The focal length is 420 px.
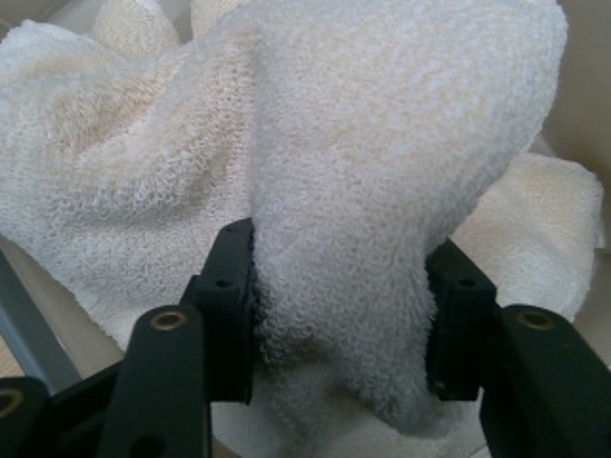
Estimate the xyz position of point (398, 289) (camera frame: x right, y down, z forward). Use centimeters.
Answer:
(1.7, 1.1, 7.9)

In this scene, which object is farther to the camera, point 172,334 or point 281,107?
point 281,107

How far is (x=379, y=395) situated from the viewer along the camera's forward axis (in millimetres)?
84

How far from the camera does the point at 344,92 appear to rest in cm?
8.2

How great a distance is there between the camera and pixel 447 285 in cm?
7.6

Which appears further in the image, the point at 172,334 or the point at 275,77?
the point at 275,77

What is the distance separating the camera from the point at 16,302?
105 millimetres

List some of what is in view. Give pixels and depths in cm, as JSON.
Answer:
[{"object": "towel", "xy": [338, 144], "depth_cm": 8.1}]

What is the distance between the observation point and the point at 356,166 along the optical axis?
7.9 cm

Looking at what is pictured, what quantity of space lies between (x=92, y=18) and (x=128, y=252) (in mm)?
159

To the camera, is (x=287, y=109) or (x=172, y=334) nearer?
(x=172, y=334)

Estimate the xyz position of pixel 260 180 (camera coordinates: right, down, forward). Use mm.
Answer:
(-10, -10, 88)

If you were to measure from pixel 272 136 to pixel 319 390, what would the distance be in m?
0.054

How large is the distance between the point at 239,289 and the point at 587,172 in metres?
0.148

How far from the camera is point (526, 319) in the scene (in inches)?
2.83

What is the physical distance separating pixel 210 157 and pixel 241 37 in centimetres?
2.7

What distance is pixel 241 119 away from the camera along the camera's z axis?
9.1 cm

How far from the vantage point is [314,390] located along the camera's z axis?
0.086 meters
